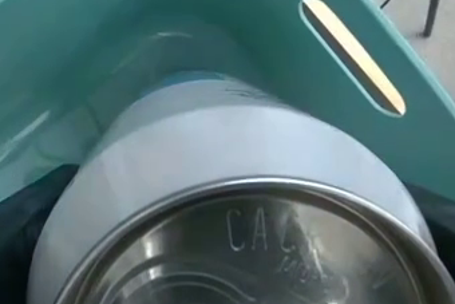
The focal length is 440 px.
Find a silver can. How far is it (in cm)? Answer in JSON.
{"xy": [233, 243], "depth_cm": 6.4}
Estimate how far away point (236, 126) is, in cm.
7.1
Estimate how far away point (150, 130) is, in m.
0.075
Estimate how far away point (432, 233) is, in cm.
7.2
